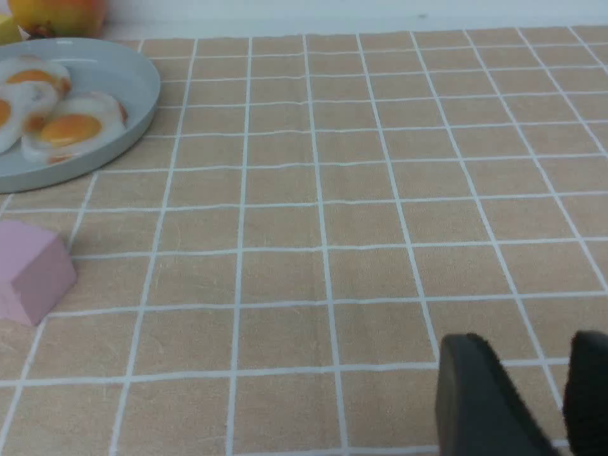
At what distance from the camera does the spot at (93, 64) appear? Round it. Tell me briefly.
Roughly 47 cm.
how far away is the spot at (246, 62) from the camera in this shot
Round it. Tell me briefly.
49 cm, roughly.
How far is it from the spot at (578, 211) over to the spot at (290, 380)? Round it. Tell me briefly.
Roughly 20 cm.
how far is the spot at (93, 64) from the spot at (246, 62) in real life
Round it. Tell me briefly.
Roughly 12 cm.
